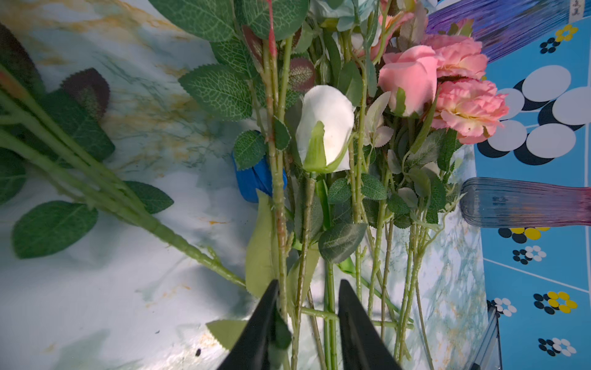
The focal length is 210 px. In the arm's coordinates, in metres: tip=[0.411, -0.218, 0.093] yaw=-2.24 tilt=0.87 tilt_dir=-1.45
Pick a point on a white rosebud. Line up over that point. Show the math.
White rosebud: pixel (325, 125)
Going straight down, the gripper lands at: (257, 265)
Error right in the image ≈ 0.033 m
Error up in the image ≈ 0.084 m
Image right, in the arm's axes = (cos(yaw), sin(yaw)) = (cos(-2.24), sin(-2.24)) = (-0.620, -0.784)
Image up, in the arm's axes = (-sin(yaw), cos(yaw)) = (0.784, -0.620)
Move = error right × image right + error up × image up = 0.033 × (-0.620, -0.784) + 0.084 × (0.784, -0.620) = (0.045, -0.078) m
New position = tip + move = (0.411, -0.218) + (0.045, -0.078) = (0.456, -0.296) m
Length of the move = √(0.045² + (-0.078)²) = 0.090 m
Lined up to begin with (within 0.02 m)? 0.090 ≥ 0.02, so no
